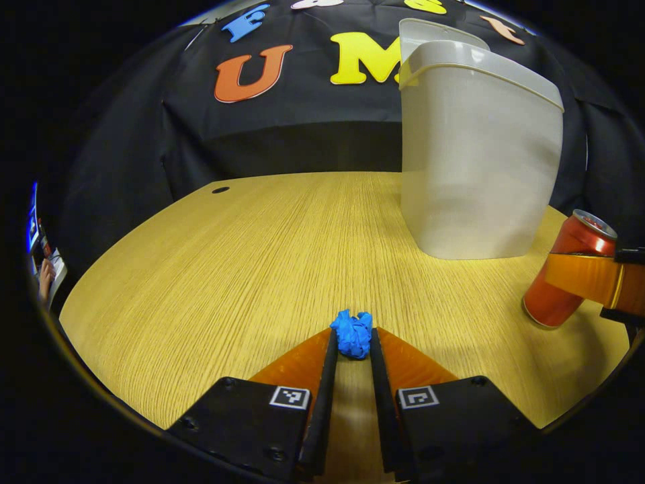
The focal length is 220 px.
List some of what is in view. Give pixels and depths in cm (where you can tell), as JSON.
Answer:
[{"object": "wooden desktop", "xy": [252, 255], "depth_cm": 25.0}, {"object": "crumpled blue paper", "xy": [353, 331], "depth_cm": 13.1}, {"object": "can", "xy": [584, 238]}]

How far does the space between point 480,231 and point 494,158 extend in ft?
0.317

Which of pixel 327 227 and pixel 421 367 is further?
pixel 327 227

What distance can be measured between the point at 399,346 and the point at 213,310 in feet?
0.539

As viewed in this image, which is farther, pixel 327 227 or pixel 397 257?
pixel 327 227

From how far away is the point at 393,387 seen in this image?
67 millimetres

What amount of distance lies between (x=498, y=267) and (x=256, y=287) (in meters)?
0.276

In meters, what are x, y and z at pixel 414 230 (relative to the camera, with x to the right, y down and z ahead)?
(0.117, -0.017, 0.254)

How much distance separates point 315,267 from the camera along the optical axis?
0.223 meters

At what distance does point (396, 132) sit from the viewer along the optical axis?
50.3 cm

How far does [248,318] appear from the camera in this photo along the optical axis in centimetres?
16.9

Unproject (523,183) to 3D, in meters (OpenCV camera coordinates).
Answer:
(0.210, -0.075, 0.146)

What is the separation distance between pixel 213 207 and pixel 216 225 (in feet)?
0.359

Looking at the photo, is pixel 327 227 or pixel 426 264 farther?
pixel 327 227

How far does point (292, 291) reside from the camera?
7.68 inches

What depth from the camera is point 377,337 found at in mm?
122

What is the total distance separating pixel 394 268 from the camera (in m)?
0.211

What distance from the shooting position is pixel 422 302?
0.551ft
